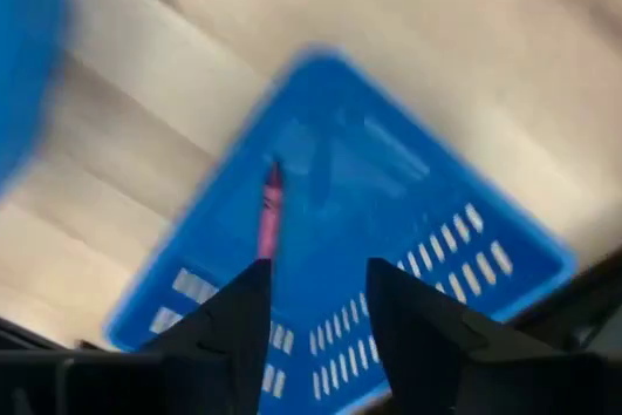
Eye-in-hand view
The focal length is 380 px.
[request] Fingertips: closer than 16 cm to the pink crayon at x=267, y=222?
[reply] Yes
